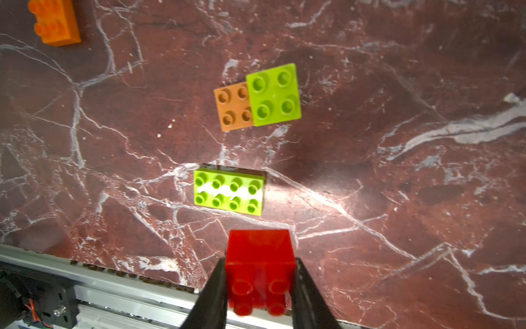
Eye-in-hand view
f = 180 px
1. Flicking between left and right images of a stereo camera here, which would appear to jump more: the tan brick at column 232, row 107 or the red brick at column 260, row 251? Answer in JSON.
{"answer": "the red brick"}
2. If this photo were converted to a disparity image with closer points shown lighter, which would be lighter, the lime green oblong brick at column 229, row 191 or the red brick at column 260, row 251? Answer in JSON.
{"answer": "the red brick"}
